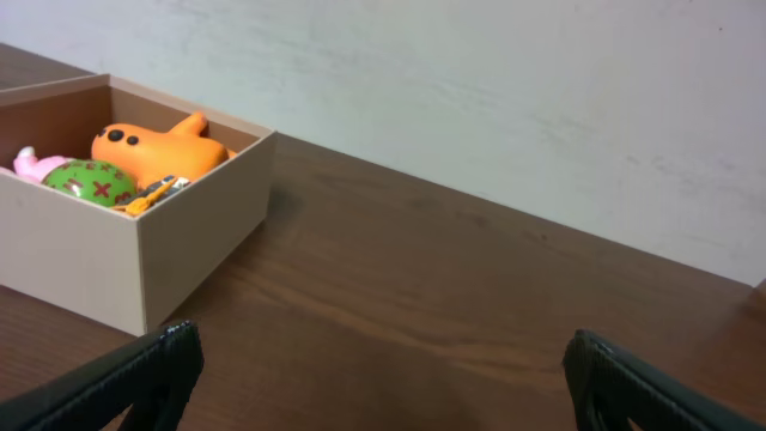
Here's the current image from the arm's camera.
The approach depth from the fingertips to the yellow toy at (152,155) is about 25 cm.
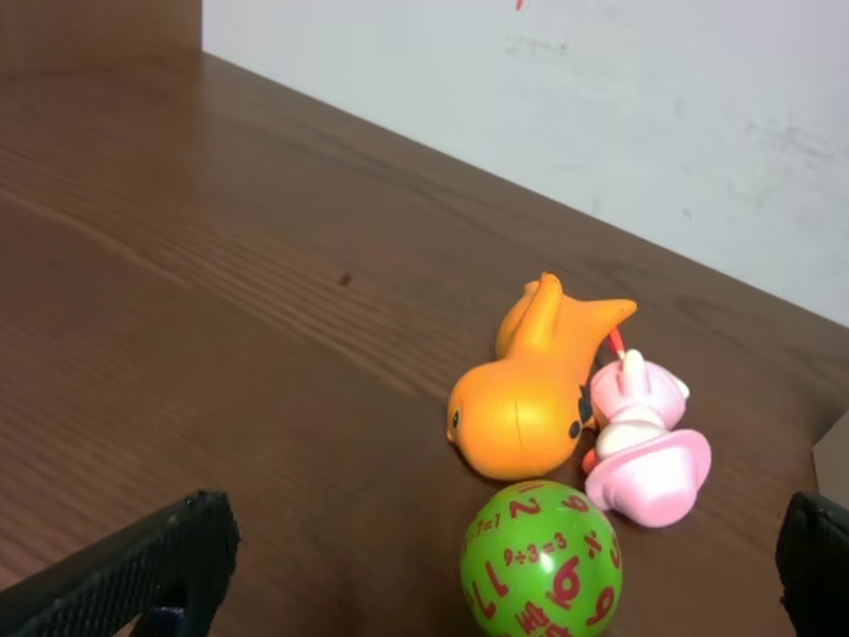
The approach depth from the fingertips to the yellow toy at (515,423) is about 15 cm.
